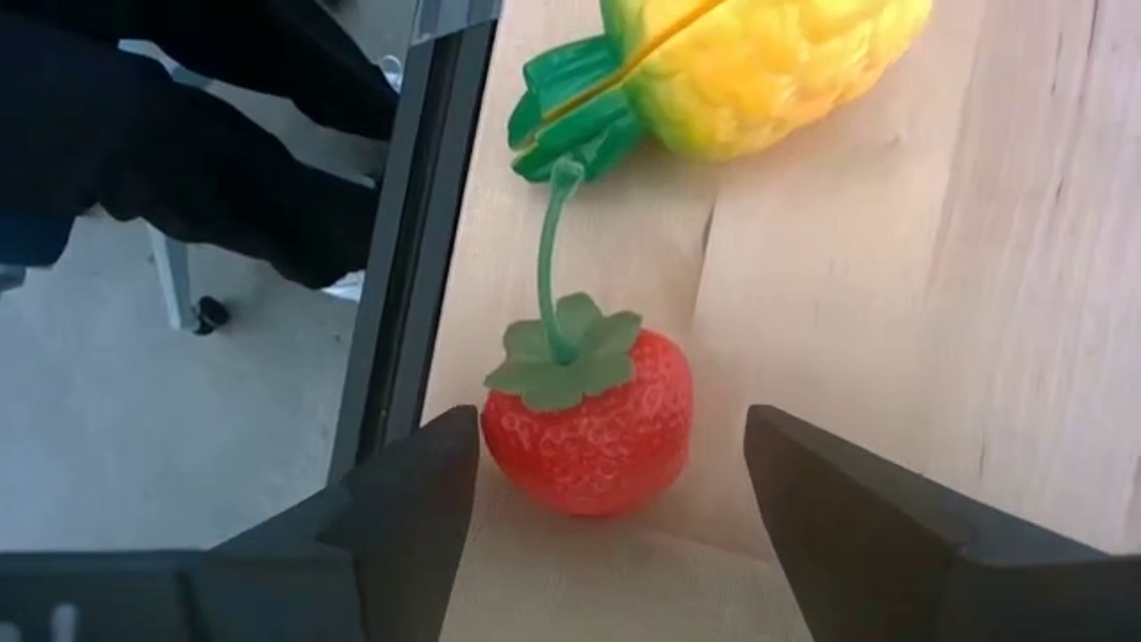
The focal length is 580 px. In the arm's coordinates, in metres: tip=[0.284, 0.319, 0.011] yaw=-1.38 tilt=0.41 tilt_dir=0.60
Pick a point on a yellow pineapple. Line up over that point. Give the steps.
Yellow pineapple: pixel (767, 63)
Going straight down, the gripper lands at: (619, 423)
Offset right in the image ≈ 0.025 m
Offset up in the image ≈ 0.060 m
Image right, in the arm's axes = (cos(yaw), sin(yaw)) = (cos(-1.38), sin(-1.38)) = (0.190, -0.982)
Image up, in the arm's axes = (-sin(yaw), cos(yaw)) = (0.982, 0.190)
Move = offset right × image right + offset up × image up = 0.025 × (0.190, -0.982) + 0.060 × (0.982, 0.190) = (0.064, -0.013) m
Target = tip + move = (0.284, 0.319) + (0.064, -0.013) = (0.348, 0.306) m
Length of the move = √(0.064² + (-0.013)²) = 0.065 m
Already lined up (within 0.02 m)? 0.065 ≥ 0.02, so no
